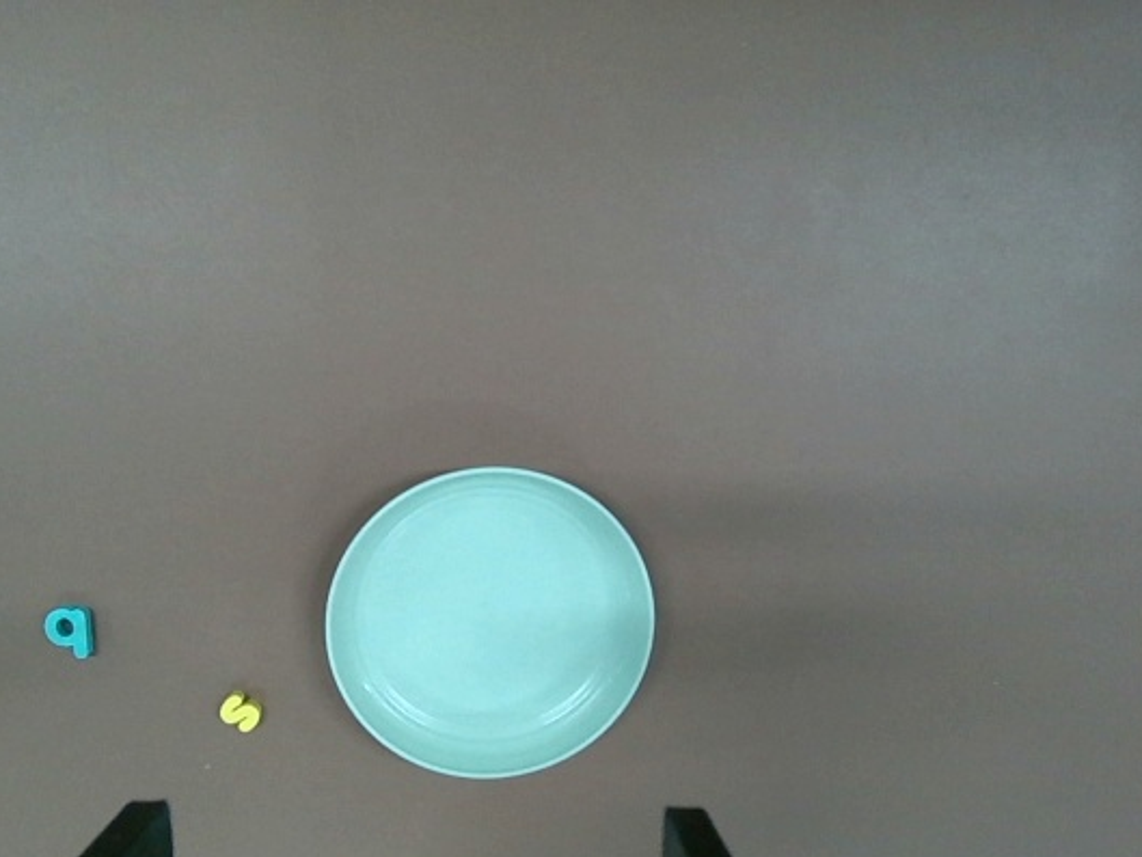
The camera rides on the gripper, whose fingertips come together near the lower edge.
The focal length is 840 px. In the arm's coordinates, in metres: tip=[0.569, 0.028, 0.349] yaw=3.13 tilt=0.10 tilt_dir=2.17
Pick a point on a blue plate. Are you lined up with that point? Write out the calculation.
Blue plate: at (491, 599)
Spot straight below the gripper: (422, 507)
Gap right in the picture ≈ 0.042 m
Gap up in the picture ≈ -0.061 m
Picture right, in the arm's axes = (cos(yaw), sin(yaw)) = (cos(3.13), sin(3.13)) = (-1.000, 0.012)
Picture up, in the arm's axes = (-sin(yaw), cos(yaw)) = (-0.012, -1.000)
Move = gap right * picture right + gap up * picture up = 0.042 * (-1.000, 0.012) + (-0.061) * (-0.012, -1.000) = (-0.041, 0.062) m
Goal = tip + move = (0.569, 0.028) + (-0.041, 0.062) = (0.528, 0.090) m
Distance to move = sqrt((-0.041)^2 + 0.062^2) = 0.074 m
Lined up (within 0.02 m)? 0.074 >= 0.02, so no
